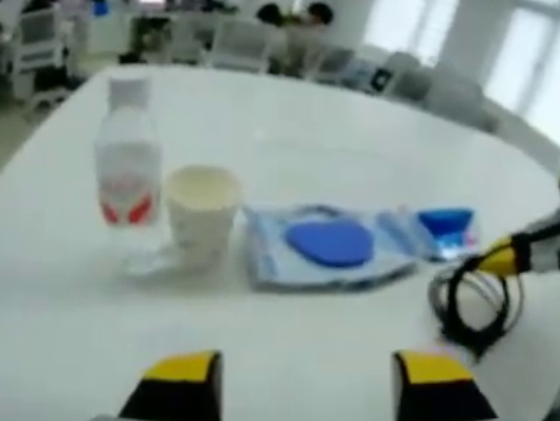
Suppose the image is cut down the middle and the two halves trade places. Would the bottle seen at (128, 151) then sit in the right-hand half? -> Yes
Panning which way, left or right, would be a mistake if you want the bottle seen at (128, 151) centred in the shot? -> Right
